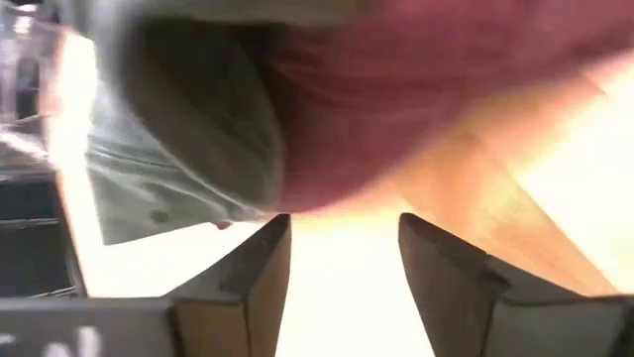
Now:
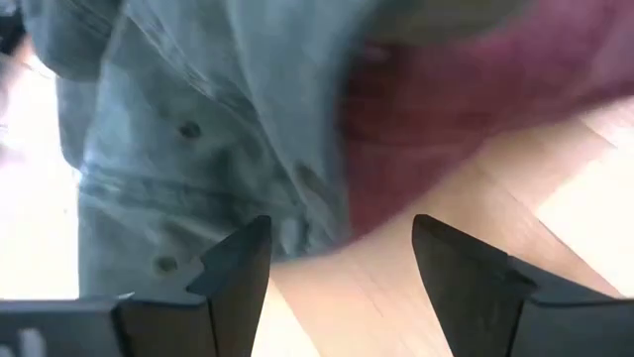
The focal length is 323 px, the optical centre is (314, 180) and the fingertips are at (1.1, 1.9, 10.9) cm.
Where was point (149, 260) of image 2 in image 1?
[145, 213]
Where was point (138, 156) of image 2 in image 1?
[118, 126]
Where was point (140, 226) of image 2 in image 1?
[133, 186]
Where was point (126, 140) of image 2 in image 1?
[108, 111]
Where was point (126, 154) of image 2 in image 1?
[109, 124]
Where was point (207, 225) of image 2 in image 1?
[187, 186]
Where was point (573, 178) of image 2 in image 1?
[565, 143]
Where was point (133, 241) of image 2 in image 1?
[129, 198]
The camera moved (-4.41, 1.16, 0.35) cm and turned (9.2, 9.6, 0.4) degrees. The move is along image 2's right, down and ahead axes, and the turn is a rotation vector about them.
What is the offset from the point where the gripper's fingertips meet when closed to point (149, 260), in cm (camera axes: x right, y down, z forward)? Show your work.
In image 1: (145, 213)
Lens distortion: small
With the camera's turn undone = (145, 213) rotated by (-9.2, -9.6, -0.4) degrees = (62, 276)
Parallax in x = 62 - 149 = -87 px
Pixels from centre = 62 - 314 = -252 px
Depth = (focal length * move right - pixels from centre * move ahead) / parallax = (323 * (-4.41) - (-252) * 0.35) / (-87) = (-1424.43 - (-88.2)) / (-87) = -1336.23 / (-87) = 15.4 cm
Right of the camera = (x - centre x) * depth / focal length = (149 - 314) * 15.4 / 323 = -7.9 cm
Down from the camera = (y - centre y) * depth / focal length = (260 - 180) * 15.4 / 323 = 3.8 cm
From the fingertips = (right, down, depth) - fingertips = (-7.9, 3.8, 15.4) - (1.1, 1.9, 10.9) = (-9.0, 1.9, 4.5) cm
Between the fingers? no
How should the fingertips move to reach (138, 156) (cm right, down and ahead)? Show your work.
In image 1: (118, 126)
Lens distortion: small
With the camera's turn undone = (118, 126) rotated by (-9.2, -9.6, -0.4) degrees = (38, 177)
Parallax in x = 38 - 138 = -100 px
Pixels from centre = 38 - 314 = -276 px
Depth = (focal length * move right - pixels from centre * move ahead) / parallax = (323 * (-4.41) - (-276) * 0.35) / (-100) = (-1424.43 - (-96.6)) / (-100) = -1327.83 / (-100) = 13.3 cm
Right of the camera = (x - centre x) * depth / focal length = (138 - 314) * 13.3 / 323 = -7.2 cm
Down from the camera = (y - centre y) * depth / focal length = (156 - 180) * 13.3 / 323 = -1.0 cm
From the fingertips = (right, down, depth) - fingertips = (-7.2, -1.0, 13.3) - (1.1, 1.9, 10.9) = (-8.3, -2.9, 2.4) cm
Between the fingers? no
